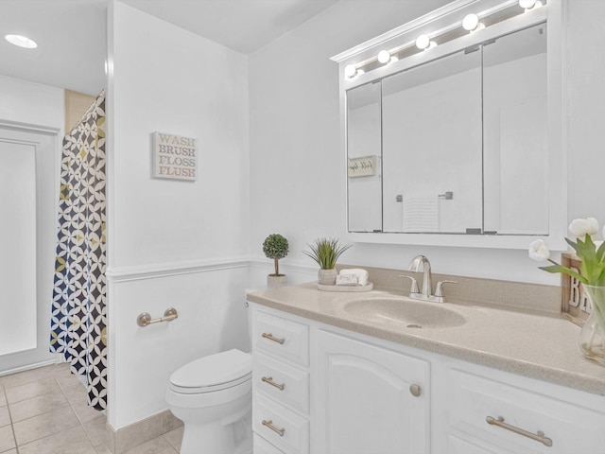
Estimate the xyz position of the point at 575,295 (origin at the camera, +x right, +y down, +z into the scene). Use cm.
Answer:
(87, 22, 110)

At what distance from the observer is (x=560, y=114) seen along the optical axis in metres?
1.16

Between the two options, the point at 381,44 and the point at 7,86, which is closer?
the point at 381,44

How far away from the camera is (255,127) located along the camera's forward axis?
2.46 m

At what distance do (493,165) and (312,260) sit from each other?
108 centimetres

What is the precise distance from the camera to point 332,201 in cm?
194

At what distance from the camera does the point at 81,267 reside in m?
2.37

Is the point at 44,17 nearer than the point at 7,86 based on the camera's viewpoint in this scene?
Yes

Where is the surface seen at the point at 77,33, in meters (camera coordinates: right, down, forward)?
(-1.43, -1.23, 2.19)

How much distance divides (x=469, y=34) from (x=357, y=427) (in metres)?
1.52

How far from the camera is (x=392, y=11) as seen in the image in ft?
5.53

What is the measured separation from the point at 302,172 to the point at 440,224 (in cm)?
94

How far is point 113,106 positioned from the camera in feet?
6.15

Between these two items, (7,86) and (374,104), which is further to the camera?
(7,86)

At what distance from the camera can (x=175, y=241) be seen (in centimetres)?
213

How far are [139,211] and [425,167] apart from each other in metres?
1.55

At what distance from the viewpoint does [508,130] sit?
1.28 meters

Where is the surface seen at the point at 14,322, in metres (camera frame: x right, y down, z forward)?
(-2.46, 0.81, 2.94)

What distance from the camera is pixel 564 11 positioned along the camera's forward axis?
1171 millimetres

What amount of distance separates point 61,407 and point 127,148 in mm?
1832

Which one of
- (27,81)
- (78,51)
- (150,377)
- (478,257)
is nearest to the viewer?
(478,257)

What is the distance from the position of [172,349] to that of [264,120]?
160 cm

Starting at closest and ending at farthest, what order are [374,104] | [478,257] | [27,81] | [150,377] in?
1. [478,257]
2. [374,104]
3. [150,377]
4. [27,81]
